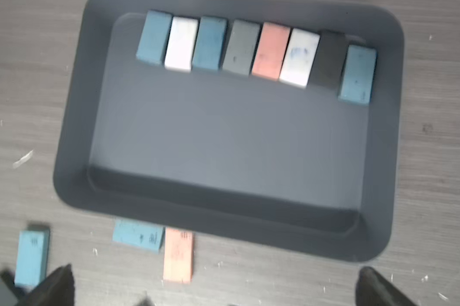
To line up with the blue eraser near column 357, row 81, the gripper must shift right.
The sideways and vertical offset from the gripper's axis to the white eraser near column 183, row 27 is 39 mm left and 33 mm up.
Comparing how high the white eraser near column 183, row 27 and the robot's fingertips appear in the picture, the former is higher.
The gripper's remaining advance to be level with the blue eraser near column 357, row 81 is 178 mm.
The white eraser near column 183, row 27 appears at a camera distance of 279 mm.
